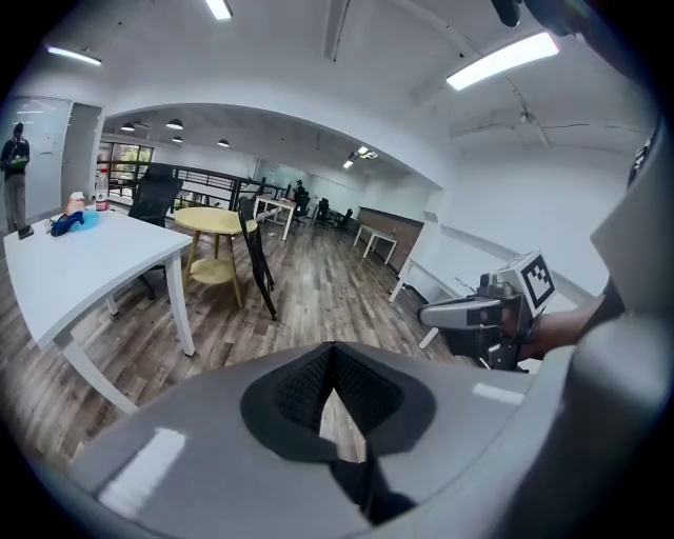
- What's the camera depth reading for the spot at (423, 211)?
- 2.96 meters
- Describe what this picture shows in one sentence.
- A fisheye view from a gripper shows an open office with a wood-look floor, white tables, a round yellow table, black chairs and a person standing at the far left.
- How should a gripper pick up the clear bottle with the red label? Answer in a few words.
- Gently around its middle, keeping it upright
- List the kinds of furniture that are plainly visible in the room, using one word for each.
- Tables, chairs
